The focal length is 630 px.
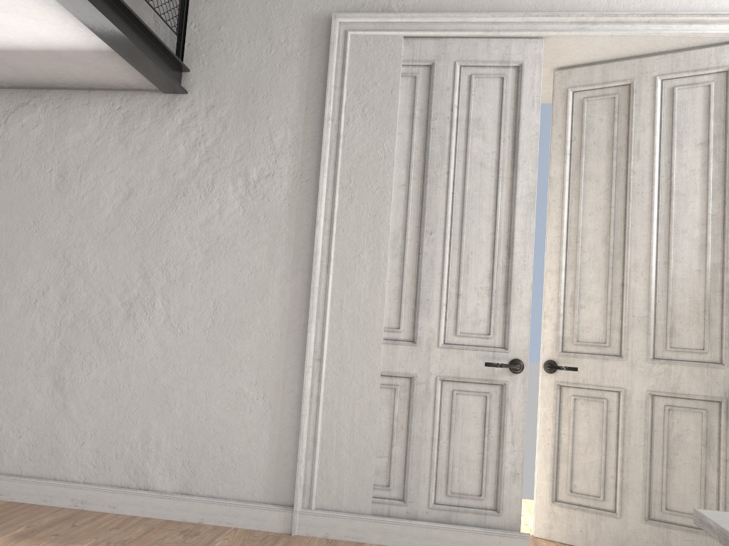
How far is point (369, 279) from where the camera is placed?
3506 millimetres

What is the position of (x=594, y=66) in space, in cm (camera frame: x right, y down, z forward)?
(137, -127, 378)

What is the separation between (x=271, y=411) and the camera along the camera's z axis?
3507mm

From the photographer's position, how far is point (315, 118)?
3.64 metres

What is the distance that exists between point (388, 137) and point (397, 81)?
1.09ft

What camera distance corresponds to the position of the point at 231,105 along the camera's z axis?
3.72 m

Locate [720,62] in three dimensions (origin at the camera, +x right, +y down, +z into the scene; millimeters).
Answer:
(1934, -1171, 3426)

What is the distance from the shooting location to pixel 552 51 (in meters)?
3.70

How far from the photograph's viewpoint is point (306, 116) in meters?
3.65

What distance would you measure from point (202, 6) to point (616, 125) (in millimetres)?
2564

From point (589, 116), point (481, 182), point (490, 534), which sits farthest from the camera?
point (589, 116)

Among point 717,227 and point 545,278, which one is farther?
point 545,278

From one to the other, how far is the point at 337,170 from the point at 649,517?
2534 millimetres

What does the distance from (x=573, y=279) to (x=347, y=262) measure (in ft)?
4.40

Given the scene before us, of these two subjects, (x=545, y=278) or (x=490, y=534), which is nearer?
(x=490, y=534)

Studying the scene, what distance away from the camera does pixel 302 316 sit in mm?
3536

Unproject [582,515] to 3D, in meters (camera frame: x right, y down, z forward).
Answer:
(1.22, 1.33, 3.53)

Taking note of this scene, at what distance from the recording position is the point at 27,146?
387 centimetres

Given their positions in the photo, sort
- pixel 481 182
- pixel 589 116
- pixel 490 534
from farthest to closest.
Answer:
pixel 589 116 > pixel 481 182 > pixel 490 534

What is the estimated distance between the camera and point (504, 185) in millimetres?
3495

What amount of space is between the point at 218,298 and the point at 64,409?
112 cm

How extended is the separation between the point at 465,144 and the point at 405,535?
2148mm

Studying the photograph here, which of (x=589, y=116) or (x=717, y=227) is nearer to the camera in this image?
(x=717, y=227)
